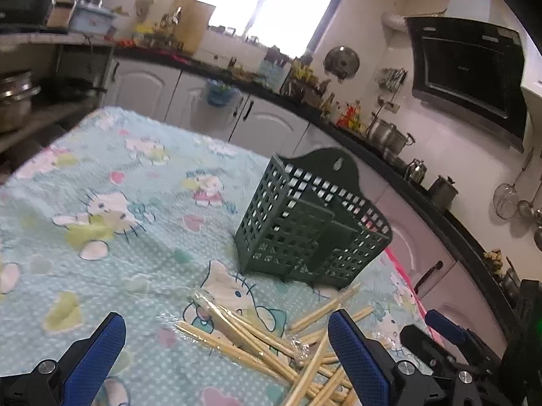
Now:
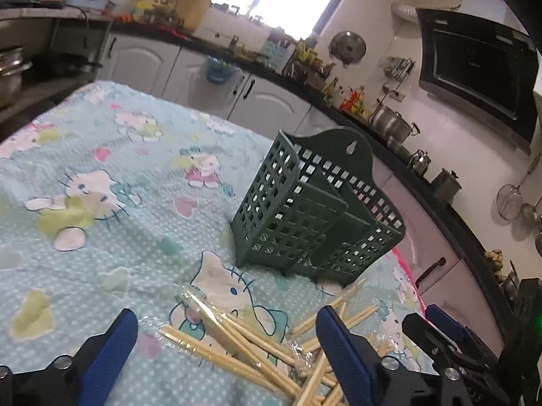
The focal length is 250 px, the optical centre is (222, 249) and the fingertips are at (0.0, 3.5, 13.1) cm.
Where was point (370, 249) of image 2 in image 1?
[361, 254]
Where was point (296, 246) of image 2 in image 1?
[292, 253]
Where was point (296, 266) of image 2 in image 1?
[293, 273]
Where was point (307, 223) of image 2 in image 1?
[300, 232]
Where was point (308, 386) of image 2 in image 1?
[305, 373]
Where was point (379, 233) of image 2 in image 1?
[367, 239]
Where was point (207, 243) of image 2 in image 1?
[214, 254]
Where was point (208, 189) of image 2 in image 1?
[213, 207]
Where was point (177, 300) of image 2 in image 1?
[189, 300]
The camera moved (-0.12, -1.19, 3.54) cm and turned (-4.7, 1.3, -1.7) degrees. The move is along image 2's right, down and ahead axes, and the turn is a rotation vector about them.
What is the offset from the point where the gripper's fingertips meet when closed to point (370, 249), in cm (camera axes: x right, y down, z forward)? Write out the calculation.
In image 1: (361, 254)
Lens distortion: too large to triangulate
Depth by eye ≈ 25.4 cm
Right of the camera ≈ 17.2 cm
Down from the camera ≈ 0.0 cm
Offset = (right, down, depth) - fingertips = (17.2, 0.0, 25.4) - (0.0, 3.5, 13.1) = (17.2, -3.5, 12.3) cm
Between the fingers? no
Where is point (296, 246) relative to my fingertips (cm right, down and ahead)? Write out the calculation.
In image 1: (292, 253)
Lens distortion: too large to triangulate
Depth by eye ≈ 23.8 cm
Right of the camera ≈ 7.2 cm
Down from the camera ≈ -0.3 cm
Offset = (right, down, depth) - fingertips = (7.2, -0.3, 23.8) - (0.0, 3.5, 13.1) = (7.2, -3.8, 10.7) cm
Between the fingers? no
